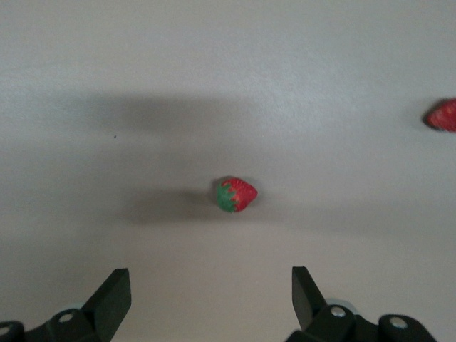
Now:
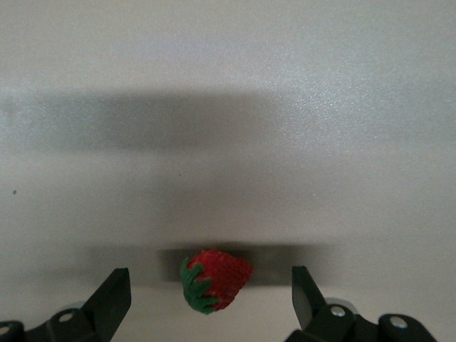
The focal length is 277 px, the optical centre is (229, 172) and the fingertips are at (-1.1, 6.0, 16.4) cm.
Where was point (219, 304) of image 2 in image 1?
[239, 206]
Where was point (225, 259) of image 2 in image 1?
[243, 184]
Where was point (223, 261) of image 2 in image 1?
[242, 185]
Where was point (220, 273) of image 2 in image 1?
[241, 190]
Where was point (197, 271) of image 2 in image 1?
[227, 187]
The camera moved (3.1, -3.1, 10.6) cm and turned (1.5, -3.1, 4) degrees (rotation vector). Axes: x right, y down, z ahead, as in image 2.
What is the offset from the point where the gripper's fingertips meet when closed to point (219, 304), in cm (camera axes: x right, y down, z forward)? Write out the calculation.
In image 1: (239, 206)
Lens distortion: small
Corrected for the turn = (239, 206) rotated by (-1.5, 3.1, -4) degrees = (257, 212)
Parallax in y = 212 - 304 = -92 px
Pixels from centre = 212 - 172 = 40 px
Depth = (focal length * move down - pixels from centre * move ahead) / parallax = (277 * (-3.1) - 40 * 10.6) / (-92) = (-858.7 - 424) / (-92) = -1282.7 / (-92) = 13.9 cm
Right of the camera = (x - centre x) * depth / focal length = (219 - 229) * 13.9 / 277 = -0.5 cm
Down from the camera = (y - centre y) * depth / focal length = (304 - 172) * 13.9 / 277 = 6.6 cm
From the fingertips = (right, down, depth) - fingertips = (-0.5, 6.6, 13.9) - (-1.1, 6.0, 16.4) = (0.6, 0.6, -2.5) cm
Would closing now pinch that exact spot? maybe
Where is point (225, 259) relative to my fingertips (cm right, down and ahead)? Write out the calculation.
In image 1: (243, 184)
Lens distortion: small
Corrected for the turn = (243, 184) rotated by (-1.5, 3.1, -4) degrees = (259, 190)
Parallax in y = 190 - 259 = -69 px
Pixels from centre = 190 - 172 = 18 px
Depth = (focal length * move down - pixels from centre * move ahead) / parallax = (277 * (-3.1) - 18 * 10.6) / (-69) = (-858.7 - 190.8) / (-69) = -1049.5 / (-69) = 15.2 cm
Right of the camera = (x - centre x) * depth / focal length = (225 - 229) * 15.2 / 277 = -0.2 cm
Down from the camera = (y - centre y) * depth / focal length = (259 - 172) * 15.2 / 277 = 4.8 cm
From the fingertips = (right, down, depth) - fingertips = (-0.2, 4.8, 15.2) - (-1.1, 6.0, 16.4) = (0.9, -1.2, -1.2) cm
Would closing now pinch that exact spot? maybe
